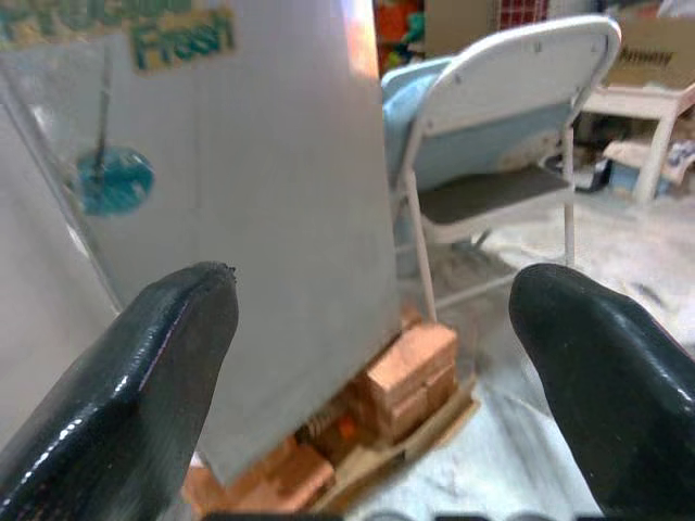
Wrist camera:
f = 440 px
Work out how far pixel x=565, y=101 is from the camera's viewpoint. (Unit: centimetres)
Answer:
91.5 centimetres
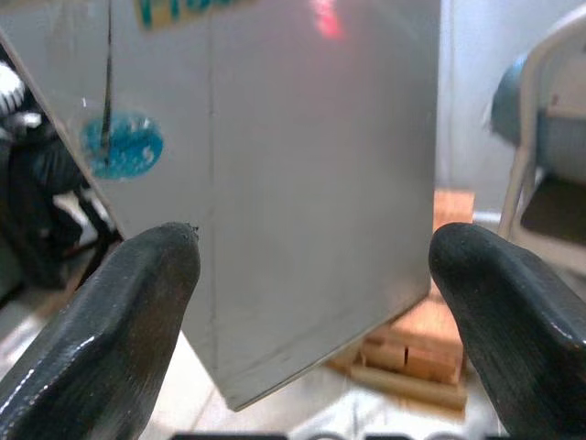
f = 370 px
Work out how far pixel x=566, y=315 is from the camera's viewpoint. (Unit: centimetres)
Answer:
6.0 centimetres
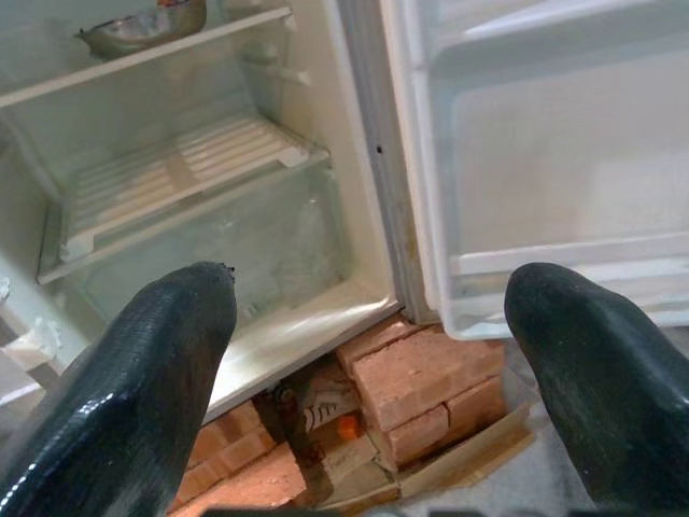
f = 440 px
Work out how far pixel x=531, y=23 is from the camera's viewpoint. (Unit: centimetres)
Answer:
34.2 centimetres
